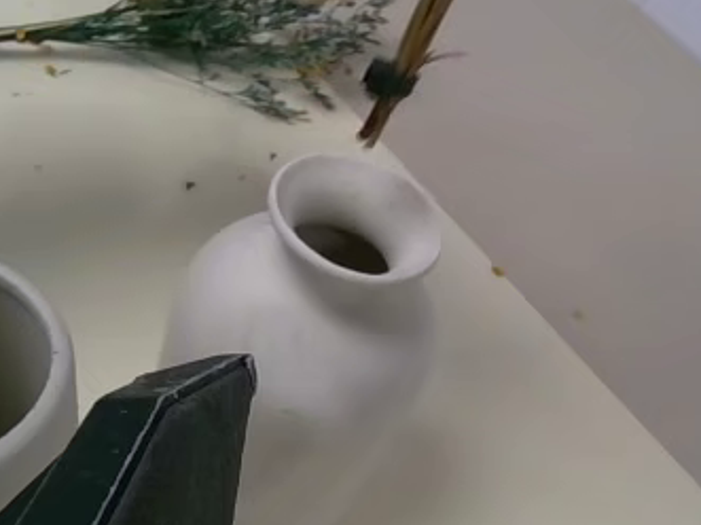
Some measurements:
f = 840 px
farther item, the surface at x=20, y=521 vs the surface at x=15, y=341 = the surface at x=15, y=341
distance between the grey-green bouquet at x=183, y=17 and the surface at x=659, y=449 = 335 mm
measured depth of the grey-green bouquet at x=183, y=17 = 459 mm
